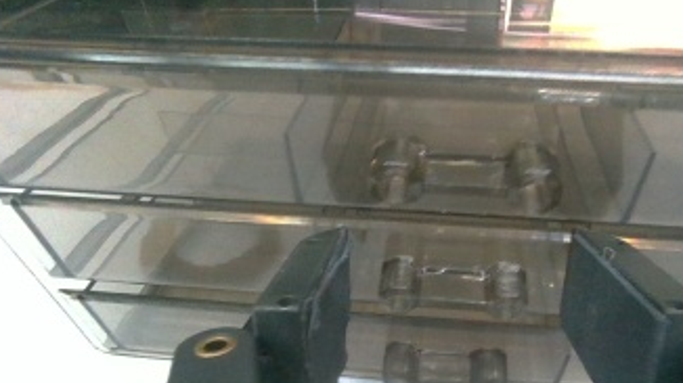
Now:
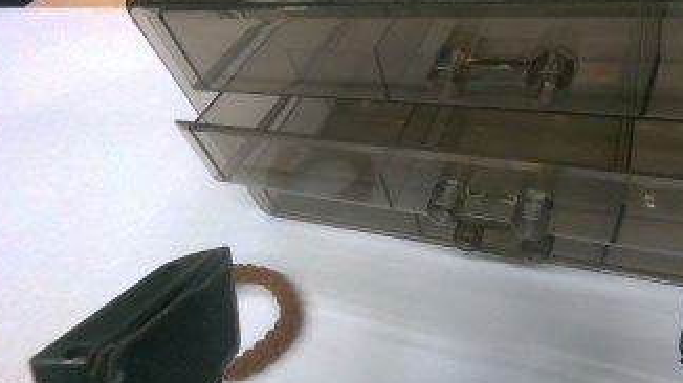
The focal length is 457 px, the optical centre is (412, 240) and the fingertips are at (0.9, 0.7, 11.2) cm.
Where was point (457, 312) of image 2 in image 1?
out of view
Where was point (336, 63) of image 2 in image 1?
[222, 153]
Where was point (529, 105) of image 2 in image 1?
[511, 212]
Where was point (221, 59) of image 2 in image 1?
[31, 142]
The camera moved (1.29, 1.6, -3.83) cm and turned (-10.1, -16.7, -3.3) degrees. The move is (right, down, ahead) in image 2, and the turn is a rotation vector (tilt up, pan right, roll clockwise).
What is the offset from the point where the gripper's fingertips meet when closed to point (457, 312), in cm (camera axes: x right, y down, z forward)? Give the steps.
In image 1: out of view, so can't triangulate
Estimated depth ~ 17.2 cm
Right of the camera = (x - centre x) * depth / focal length = (457 - 412) * 17.2 / 457 = 1.7 cm
Down from the camera = (y - centre y) * depth / focal length = (312 - 240) * 17.2 / 457 = 2.7 cm
From the fingertips = (right, down, depth) - fingertips = (1.7, 2.7, 17.2) - (0.9, 0.7, 11.2) = (0.8, 2.0, 6.0) cm
Would closing now pinch that exact spot? no
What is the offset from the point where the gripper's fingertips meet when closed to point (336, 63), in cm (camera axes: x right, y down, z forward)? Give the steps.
In image 1: (222, 153)
Lens distortion: small
Corrected for the turn = (222, 153) rotated by (10.1, 16.7, 3.3) degrees = (367, 68)
Disparity in x = 367 - 336 = 31 px
Pixels from centre = 367 - 412 = -45 px
Depth = (focal length * move right - pixels from centre * move ahead) / disparity = (457 * 1.29 - (-45) * (-3.83)) / 31 = (589.53 - 172.35) / 31 = 417.18 / 31 = 13.5 cm
Right of the camera = (x - centre x) * depth / focal length = (336 - 412) * 13.5 / 457 = -2.2 cm
Down from the camera = (y - centre y) * depth / focal length = (63 - 240) * 13.5 / 457 = -5.2 cm
From the fingertips = (right, down, depth) - fingertips = (-2.2, -5.2, 13.5) - (0.9, 0.7, 11.2) = (-3.1, -5.9, 2.3) cm
Would closing now pinch that exact spot? no
